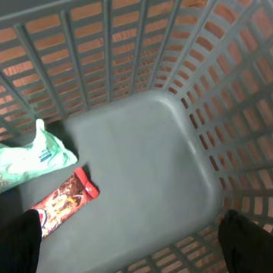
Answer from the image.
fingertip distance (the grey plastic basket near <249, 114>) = 8.9 inches
